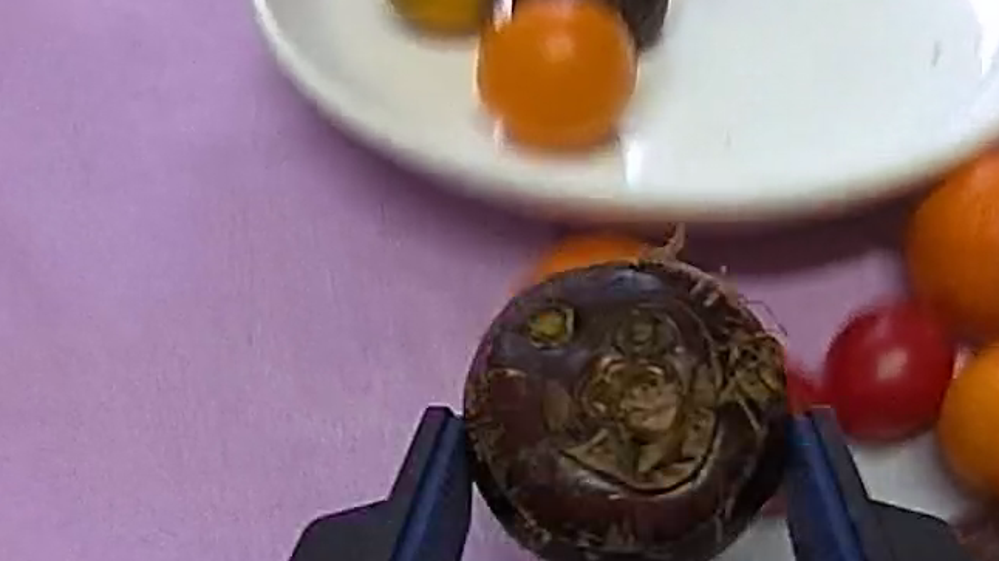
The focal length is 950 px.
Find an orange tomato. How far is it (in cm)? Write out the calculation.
Location: (557, 73)
Edges: (477, 60), (634, 80)
Size in the image = √((634 - 477)² + (80 - 60)²) = 158 px
True size ≈ 3.8 cm
Distance = focal length × true size / size in the image = 950 × 3.8 / 158 = 22.8 cm
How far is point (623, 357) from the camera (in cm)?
11.2
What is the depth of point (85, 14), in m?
0.290
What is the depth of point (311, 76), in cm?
22.0
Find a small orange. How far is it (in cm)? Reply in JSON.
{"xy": [995, 240], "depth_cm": 19.7}
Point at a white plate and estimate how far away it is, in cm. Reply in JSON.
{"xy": [866, 23], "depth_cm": 28.8}
